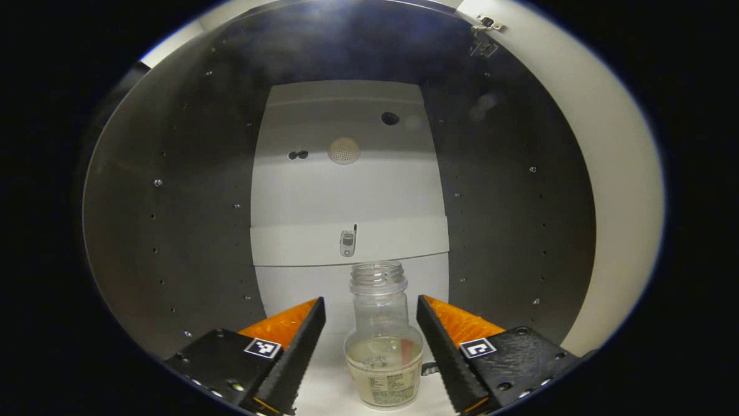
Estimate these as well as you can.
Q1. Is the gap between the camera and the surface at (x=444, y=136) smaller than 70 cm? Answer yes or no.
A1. Yes.

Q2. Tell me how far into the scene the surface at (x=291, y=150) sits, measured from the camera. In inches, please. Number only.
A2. 12.8

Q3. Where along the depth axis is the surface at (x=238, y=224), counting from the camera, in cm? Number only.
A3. 25.2

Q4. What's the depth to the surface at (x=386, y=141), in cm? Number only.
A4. 34.6

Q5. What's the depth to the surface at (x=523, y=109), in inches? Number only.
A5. 5.1

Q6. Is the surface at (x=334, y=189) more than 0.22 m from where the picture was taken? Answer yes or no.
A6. Yes.

